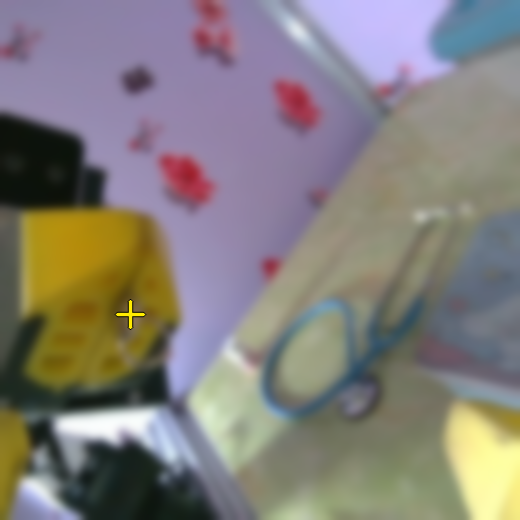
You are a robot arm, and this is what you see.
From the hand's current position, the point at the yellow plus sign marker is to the left.
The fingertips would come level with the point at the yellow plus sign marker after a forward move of 35 millimeters.
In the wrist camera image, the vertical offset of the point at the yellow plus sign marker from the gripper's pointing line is 7 millimeters up.
